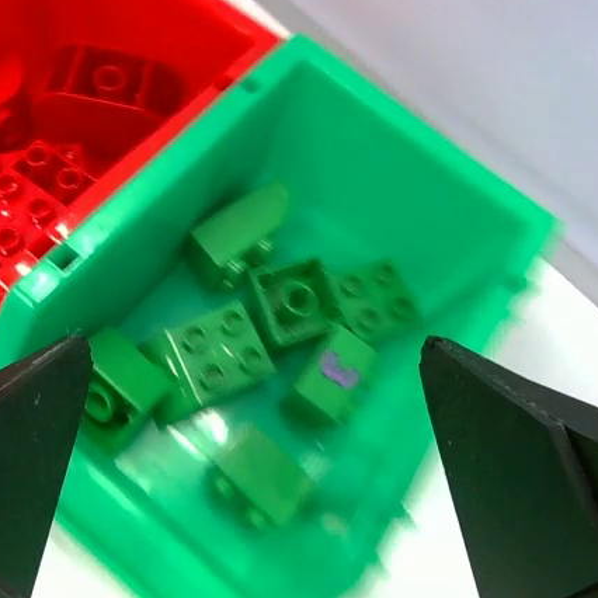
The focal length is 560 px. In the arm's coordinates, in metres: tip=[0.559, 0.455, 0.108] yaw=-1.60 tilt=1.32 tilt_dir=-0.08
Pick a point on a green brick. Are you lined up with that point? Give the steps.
Green brick: at (215, 357)
Going straight down, the gripper lands at: (214, 418)
Error right in the image ~ -0.003 m
Error up in the image ~ 0.019 m
Image right, in the arm's axes = (cos(yaw), sin(yaw)) = (cos(-1.60), sin(-1.60)) = (-0.029, -1.000)
Image up, in the arm's axes = (-sin(yaw), cos(yaw)) = (1.000, -0.029)
Move = error right * image right + error up * image up = -0.003 * (-0.029, -1.000) + 0.019 * (1.000, -0.029) = (0.019, 0.002) m
Target = tip + move = (0.559, 0.455) + (0.019, 0.002) = (0.578, 0.457) m
Length of the move = sqrt(0.019**2 + 0.002**2) = 0.019 m
Lined up (within 0.02 m)? 0.019 < 0.02, so yes
